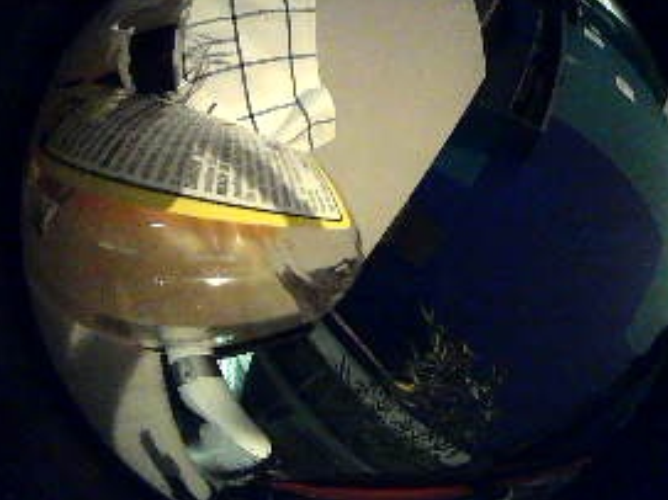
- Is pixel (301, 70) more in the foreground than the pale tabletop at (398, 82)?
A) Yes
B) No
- A
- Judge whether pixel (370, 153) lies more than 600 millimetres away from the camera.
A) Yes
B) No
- B
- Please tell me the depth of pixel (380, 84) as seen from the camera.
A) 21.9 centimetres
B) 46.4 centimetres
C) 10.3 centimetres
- A
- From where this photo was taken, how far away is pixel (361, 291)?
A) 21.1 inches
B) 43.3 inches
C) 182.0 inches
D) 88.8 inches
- D
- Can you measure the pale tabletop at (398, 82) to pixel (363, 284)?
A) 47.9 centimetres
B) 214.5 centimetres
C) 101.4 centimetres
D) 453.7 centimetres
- B
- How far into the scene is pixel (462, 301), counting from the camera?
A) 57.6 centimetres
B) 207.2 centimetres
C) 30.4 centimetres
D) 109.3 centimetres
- D
